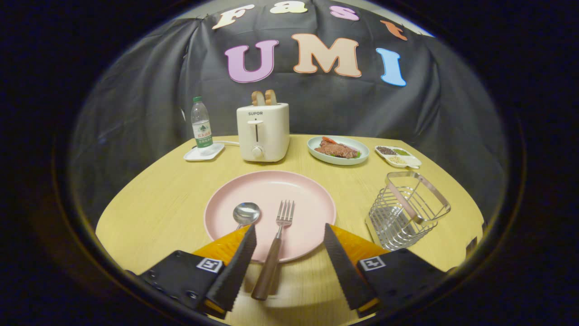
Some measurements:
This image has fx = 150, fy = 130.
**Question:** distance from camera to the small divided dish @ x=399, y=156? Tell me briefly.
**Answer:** 43.7 cm, roughly.

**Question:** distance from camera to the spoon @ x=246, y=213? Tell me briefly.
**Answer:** 22.3 cm, roughly.

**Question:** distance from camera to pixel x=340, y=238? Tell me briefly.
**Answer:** 11.1 cm, roughly.

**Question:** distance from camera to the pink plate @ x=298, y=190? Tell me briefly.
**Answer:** 29.2 cm, roughly.

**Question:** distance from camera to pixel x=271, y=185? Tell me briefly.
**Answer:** 30.3 cm, roughly.

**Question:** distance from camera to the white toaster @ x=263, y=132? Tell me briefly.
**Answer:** 35.9 cm, roughly.

